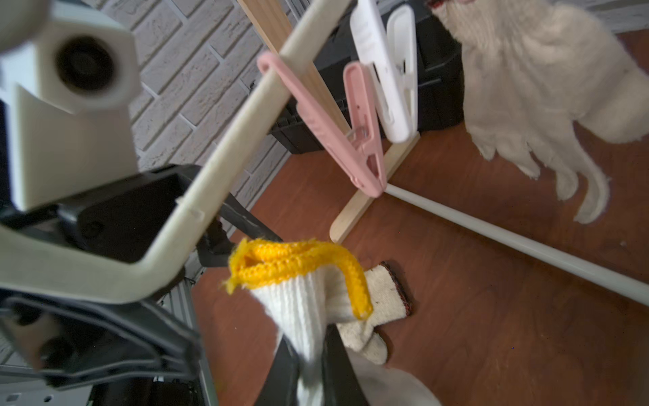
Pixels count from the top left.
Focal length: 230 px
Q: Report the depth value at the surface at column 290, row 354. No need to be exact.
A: About 7 centimetres from the camera.
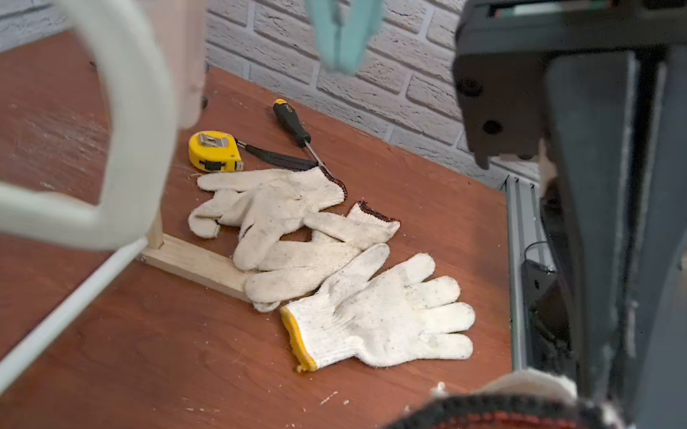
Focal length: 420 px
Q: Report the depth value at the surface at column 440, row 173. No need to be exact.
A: About 67 centimetres from the camera.
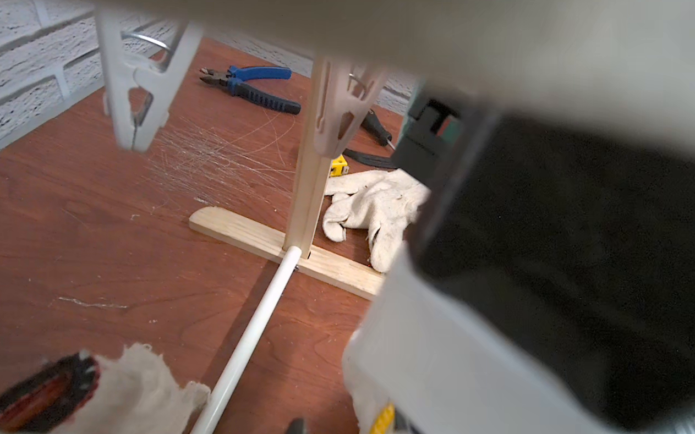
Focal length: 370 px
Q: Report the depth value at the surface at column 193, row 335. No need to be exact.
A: About 32 centimetres from the camera.
